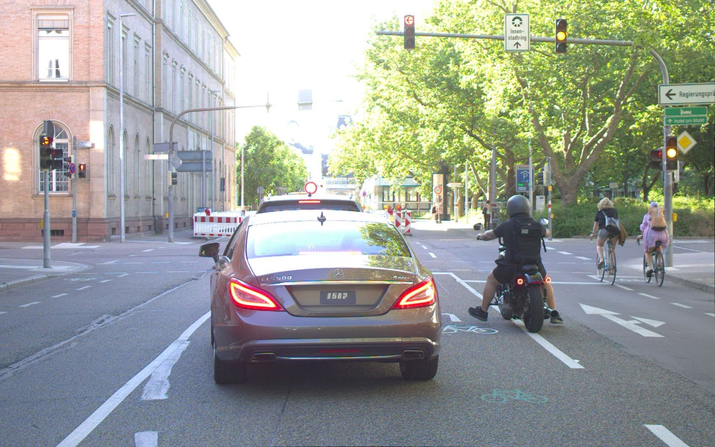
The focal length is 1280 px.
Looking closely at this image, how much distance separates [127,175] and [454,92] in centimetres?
2489

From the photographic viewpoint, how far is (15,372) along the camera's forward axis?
1201 centimetres

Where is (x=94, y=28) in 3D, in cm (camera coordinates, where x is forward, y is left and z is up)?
(4832, 986, 717)

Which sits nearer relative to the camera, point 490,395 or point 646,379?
point 490,395

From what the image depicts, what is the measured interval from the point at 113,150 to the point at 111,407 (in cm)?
3961

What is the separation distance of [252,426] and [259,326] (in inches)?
46.0

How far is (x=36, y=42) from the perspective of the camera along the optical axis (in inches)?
1904

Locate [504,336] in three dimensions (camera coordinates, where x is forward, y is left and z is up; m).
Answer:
(14.63, -1.72, -1.34)

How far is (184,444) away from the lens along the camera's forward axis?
8082 millimetres

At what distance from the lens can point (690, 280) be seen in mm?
25511

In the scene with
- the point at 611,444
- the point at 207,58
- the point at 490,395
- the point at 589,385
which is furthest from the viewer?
the point at 207,58

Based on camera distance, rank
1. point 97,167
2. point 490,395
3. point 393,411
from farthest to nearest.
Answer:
point 97,167 > point 490,395 > point 393,411

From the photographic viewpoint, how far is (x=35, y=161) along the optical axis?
48380mm

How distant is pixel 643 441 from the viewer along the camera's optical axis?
828cm

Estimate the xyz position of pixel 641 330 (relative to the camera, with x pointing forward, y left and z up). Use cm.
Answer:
(1559, -350, -135)

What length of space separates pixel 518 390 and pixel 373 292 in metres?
1.56

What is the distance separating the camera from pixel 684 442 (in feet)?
27.0

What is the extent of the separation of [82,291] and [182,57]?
42.8 m

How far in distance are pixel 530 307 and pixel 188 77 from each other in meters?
54.3

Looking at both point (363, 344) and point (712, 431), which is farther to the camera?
point (363, 344)

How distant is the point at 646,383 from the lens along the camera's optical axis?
11.0m

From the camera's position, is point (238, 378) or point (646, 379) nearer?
point (238, 378)

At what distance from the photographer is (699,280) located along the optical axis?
24943 millimetres
